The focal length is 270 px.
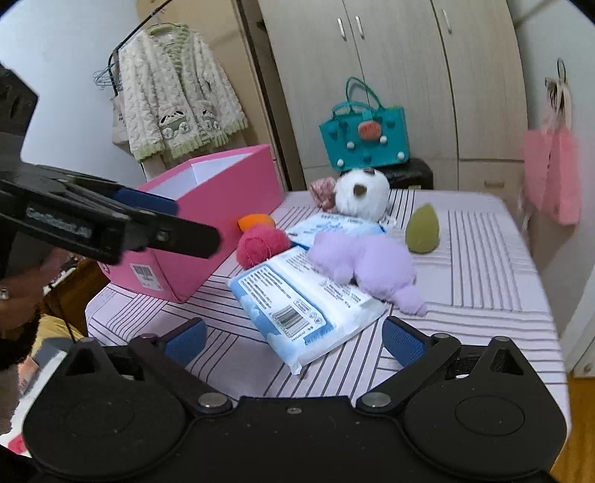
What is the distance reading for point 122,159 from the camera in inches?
53.84

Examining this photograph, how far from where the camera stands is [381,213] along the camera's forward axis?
35.7cm

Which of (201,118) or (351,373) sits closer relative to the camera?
(351,373)

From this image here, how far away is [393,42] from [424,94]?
0.245 m

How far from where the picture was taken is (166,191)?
0.499m

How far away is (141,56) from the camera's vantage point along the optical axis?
2.528ft

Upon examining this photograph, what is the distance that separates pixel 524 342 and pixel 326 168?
1.143 m

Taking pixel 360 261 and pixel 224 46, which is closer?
pixel 360 261

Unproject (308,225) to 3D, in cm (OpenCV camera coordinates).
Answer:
(2.1, -4.5, 37.0)

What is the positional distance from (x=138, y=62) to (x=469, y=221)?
122.3cm

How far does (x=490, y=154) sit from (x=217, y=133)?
3.964ft

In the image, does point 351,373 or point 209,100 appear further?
point 209,100

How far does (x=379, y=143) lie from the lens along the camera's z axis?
35.05 inches

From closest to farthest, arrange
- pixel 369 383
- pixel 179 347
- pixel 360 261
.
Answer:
pixel 179 347 < pixel 369 383 < pixel 360 261

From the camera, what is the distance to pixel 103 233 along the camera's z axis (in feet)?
0.297

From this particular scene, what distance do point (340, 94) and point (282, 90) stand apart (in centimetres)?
28.2

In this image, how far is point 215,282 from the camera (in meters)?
0.334

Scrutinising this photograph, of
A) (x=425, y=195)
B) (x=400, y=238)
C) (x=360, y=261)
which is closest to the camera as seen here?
(x=360, y=261)

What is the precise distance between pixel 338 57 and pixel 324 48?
0.228 feet

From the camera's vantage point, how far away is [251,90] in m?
1.180

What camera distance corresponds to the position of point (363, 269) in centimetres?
23.8

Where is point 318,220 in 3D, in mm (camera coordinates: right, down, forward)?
(35, -54, 379)

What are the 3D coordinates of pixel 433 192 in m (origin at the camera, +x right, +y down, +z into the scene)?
(0.235, -0.112, 0.411)
